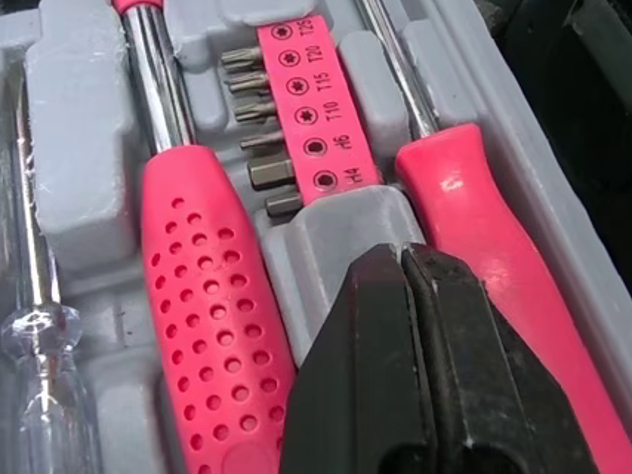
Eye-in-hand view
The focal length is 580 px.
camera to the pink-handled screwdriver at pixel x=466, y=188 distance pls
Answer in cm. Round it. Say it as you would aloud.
eleven centimetres
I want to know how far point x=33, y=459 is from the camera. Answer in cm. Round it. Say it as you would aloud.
nine centimetres
